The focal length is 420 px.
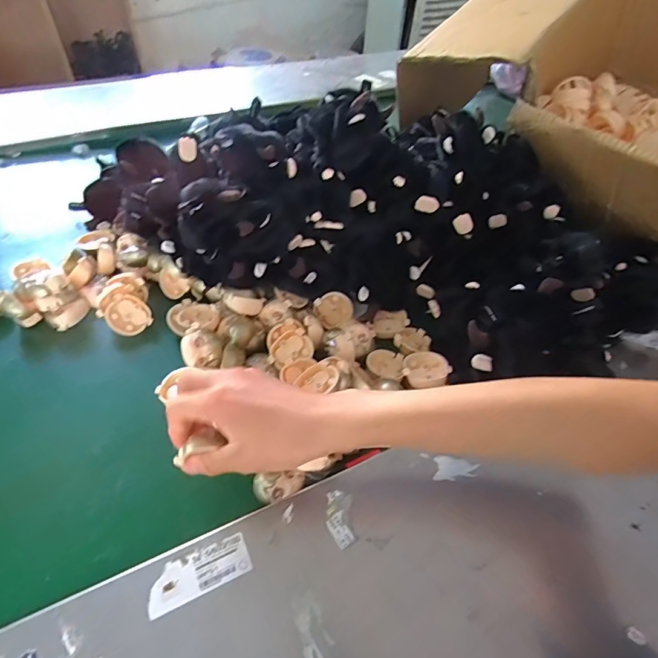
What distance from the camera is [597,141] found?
1.646ft

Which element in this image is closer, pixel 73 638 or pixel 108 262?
pixel 73 638

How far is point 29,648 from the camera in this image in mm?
297

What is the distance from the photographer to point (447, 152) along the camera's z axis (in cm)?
51.9

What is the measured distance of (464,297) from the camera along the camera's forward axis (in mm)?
477

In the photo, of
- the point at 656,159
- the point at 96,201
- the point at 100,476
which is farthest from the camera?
the point at 96,201

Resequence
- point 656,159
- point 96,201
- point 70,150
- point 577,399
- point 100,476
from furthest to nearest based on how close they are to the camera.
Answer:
point 70,150 → point 96,201 → point 656,159 → point 100,476 → point 577,399

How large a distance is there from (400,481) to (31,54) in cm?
224.4

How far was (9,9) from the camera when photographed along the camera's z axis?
5.277 ft

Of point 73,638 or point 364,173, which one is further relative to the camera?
point 364,173

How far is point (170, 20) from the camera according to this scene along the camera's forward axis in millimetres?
2122

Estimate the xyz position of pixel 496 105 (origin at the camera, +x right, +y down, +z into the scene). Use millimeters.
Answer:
(442, -590, 1110)

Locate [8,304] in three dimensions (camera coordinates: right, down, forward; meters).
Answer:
(-0.374, -0.029, 0.490)

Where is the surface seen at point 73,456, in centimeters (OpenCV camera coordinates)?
(-25.8, 12.8, 42.3)

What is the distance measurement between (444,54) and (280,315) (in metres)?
0.456

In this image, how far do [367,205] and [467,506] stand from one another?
364 mm

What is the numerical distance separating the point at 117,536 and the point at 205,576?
98mm

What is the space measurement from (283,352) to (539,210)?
13.60 inches

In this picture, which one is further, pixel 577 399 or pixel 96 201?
pixel 96 201

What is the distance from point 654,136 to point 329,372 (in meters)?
0.644

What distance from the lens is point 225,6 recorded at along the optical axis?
2.119 m

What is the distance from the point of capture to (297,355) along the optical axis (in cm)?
48.2

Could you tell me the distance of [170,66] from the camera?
230.9 centimetres
